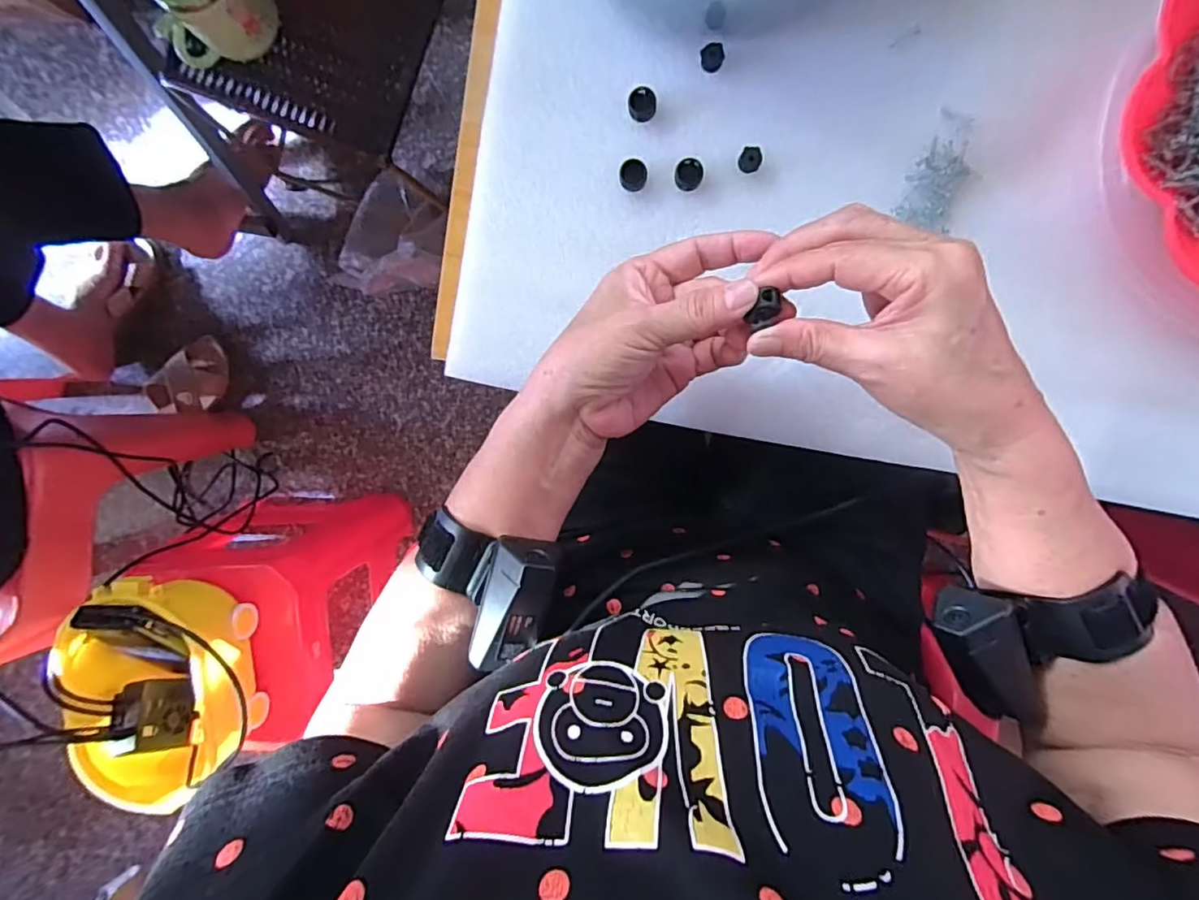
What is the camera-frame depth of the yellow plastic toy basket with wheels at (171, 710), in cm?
69.0
